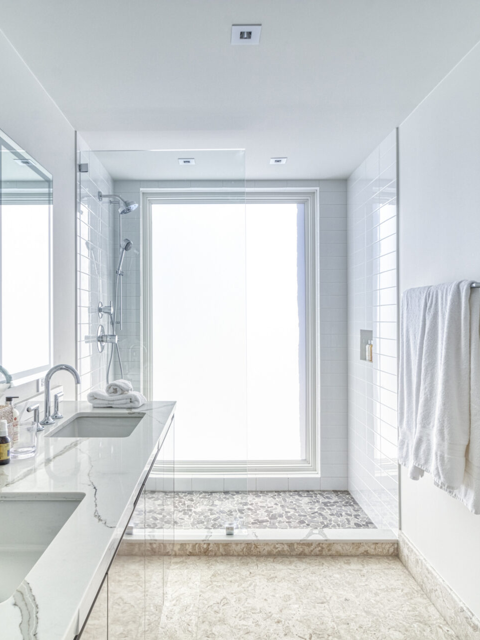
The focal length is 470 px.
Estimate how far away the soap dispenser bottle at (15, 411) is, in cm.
148.7
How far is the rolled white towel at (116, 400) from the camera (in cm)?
216.2
